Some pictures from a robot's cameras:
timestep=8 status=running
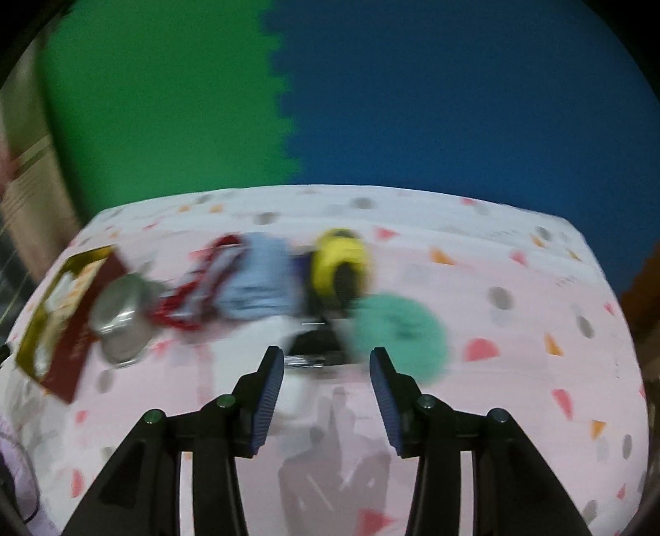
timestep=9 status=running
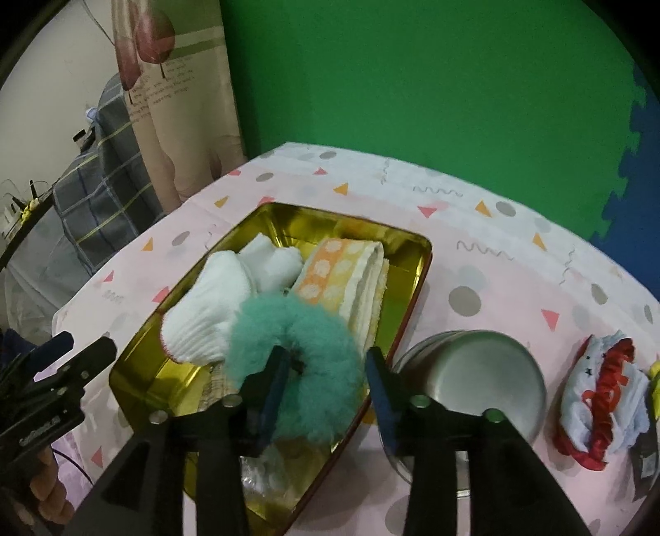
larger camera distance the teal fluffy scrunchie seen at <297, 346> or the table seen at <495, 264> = the table
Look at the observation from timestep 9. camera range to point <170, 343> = 16 centimetres
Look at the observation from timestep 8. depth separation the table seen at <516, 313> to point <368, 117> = 10 centimetres
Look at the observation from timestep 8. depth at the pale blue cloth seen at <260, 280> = 20 centimetres
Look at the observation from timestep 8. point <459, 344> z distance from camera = 20 centimetres
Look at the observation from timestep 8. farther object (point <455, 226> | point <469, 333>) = point <455, 226>
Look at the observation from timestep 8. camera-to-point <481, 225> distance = 31 centimetres
